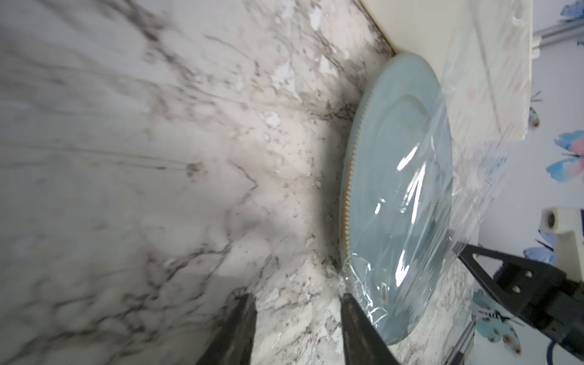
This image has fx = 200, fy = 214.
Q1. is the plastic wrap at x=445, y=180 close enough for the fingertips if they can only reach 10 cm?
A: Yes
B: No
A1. B

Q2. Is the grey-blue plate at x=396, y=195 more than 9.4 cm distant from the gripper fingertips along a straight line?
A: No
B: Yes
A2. B

